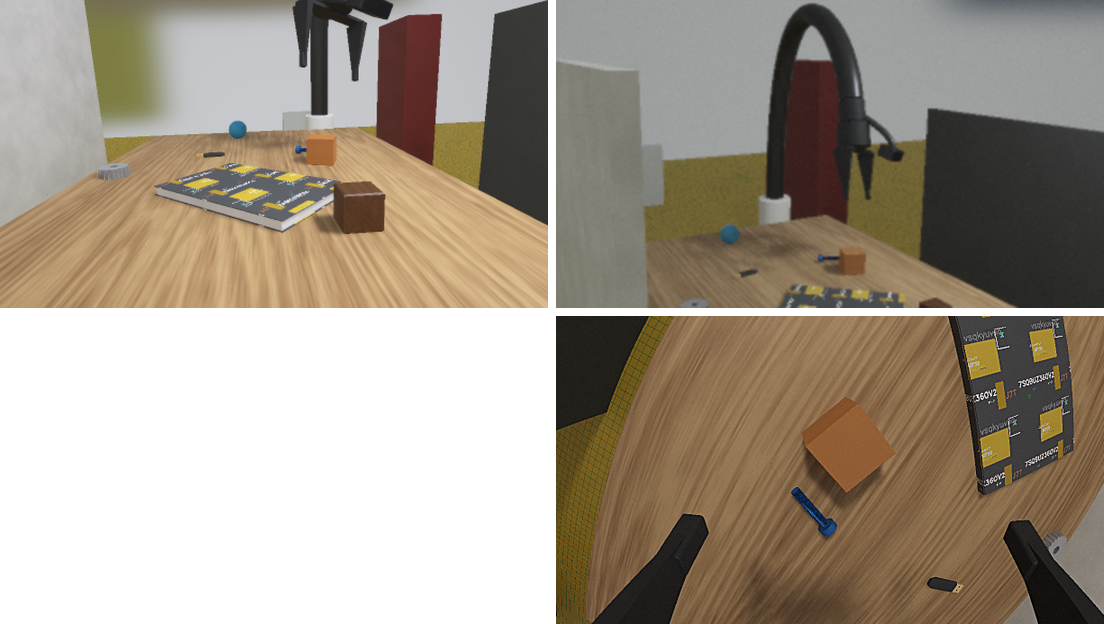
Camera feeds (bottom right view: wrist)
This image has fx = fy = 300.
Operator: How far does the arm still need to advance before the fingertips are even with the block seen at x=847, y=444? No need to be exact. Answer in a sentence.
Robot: Depth-wise, along the approach, the block seen at x=847, y=444 lies in front of the fingers by 99 millimetres.
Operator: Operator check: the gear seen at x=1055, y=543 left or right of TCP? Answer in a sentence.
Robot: The side of the gripper that the gear seen at x=1055, y=543 is on is the right.
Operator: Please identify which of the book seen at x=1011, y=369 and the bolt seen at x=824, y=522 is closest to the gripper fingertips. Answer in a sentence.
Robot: Between the book seen at x=1011, y=369 and the bolt seen at x=824, y=522, the closer to the fingers is the bolt.
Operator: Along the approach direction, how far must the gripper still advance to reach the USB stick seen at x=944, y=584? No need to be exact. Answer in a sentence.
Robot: The forward distance from the fingertips along the tool axis to the USB stick seen at x=944, y=584 is 125 millimetres.
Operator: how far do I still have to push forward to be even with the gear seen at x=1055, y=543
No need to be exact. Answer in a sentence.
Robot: Depth-wise, along the approach, the gear seen at x=1055, y=543 lies in front of the fingers by 157 millimetres.
